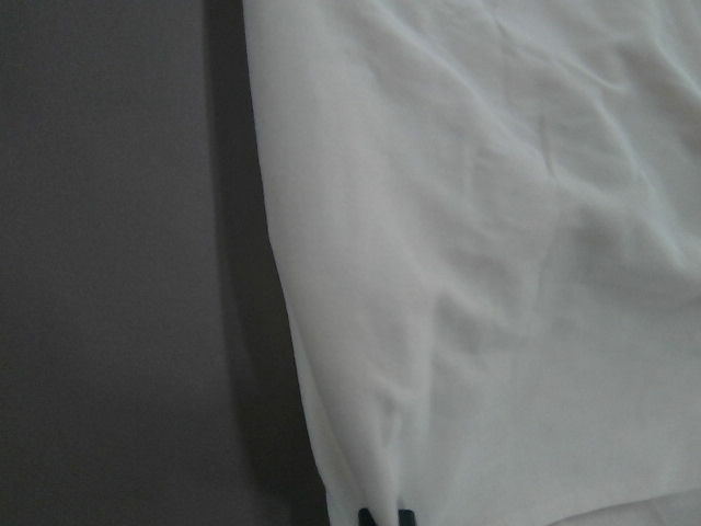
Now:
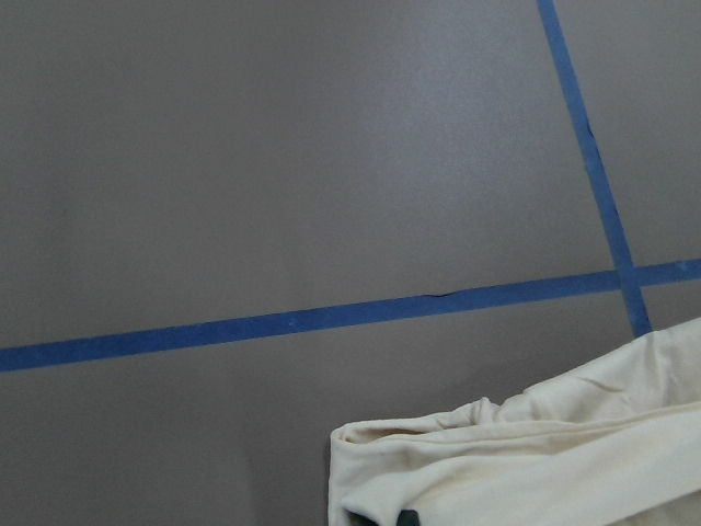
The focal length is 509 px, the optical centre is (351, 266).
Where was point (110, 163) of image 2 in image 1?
out of view
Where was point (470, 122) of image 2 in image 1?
out of view
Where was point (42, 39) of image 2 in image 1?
out of view
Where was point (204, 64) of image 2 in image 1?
out of view
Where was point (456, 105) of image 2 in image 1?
out of view
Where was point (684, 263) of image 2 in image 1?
out of view
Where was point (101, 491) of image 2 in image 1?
out of view
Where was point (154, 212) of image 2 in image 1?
out of view
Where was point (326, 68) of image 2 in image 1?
out of view
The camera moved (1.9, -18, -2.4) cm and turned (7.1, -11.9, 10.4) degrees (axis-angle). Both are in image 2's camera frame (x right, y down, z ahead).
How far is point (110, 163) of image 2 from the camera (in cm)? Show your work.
Match in image 1: out of view, so can't triangulate
Depth ≈ 24.7 cm
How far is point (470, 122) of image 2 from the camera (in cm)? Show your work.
Match in image 1: out of view, so can't triangulate
Depth ≈ 26.9 cm
